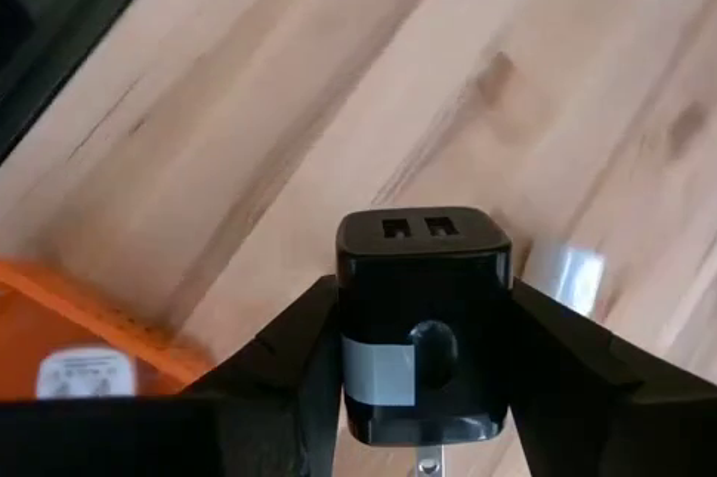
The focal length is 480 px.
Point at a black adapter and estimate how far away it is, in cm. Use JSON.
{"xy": [425, 256], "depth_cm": 8.4}
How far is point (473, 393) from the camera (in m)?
0.09
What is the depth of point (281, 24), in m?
0.21
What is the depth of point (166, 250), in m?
0.21
